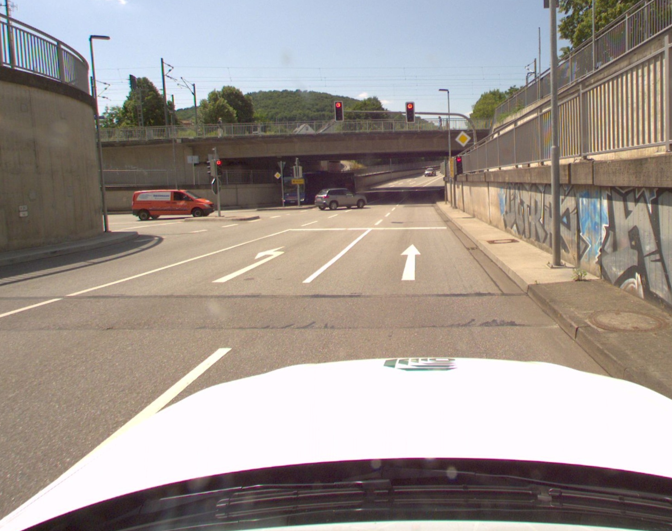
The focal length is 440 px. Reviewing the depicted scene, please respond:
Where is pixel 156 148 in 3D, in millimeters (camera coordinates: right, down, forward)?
(-15794, -10700, 42041)

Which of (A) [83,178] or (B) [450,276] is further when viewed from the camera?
(A) [83,178]

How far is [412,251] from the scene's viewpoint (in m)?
10.9

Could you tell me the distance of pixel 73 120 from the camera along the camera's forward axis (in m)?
14.8

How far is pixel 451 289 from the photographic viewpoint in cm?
662

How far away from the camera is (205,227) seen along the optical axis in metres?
21.2

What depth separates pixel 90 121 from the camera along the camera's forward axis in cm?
1658

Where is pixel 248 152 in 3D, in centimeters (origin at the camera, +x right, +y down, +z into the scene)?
(-790, -1062, 4228)

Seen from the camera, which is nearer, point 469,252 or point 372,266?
point 372,266

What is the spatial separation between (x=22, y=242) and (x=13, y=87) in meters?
3.87

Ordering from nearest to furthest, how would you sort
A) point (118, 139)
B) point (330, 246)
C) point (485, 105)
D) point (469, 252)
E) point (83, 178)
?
point (469, 252) → point (330, 246) → point (83, 178) → point (118, 139) → point (485, 105)

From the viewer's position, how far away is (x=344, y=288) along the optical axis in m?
7.03

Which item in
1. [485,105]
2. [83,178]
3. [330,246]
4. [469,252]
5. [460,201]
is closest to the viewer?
[469,252]

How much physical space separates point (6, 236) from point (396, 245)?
31.5 feet

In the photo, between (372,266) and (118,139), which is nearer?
(372,266)

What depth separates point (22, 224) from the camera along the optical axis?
12.8 metres

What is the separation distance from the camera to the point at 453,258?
9.51m

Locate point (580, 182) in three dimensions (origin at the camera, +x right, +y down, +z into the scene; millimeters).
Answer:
(3762, -1216, 6103)

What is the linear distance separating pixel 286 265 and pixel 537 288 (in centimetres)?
528

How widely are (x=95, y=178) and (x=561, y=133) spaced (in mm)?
15796

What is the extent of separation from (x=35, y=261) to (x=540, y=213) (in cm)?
1148

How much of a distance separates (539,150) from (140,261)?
9.23m

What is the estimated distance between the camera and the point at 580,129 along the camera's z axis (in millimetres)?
6306
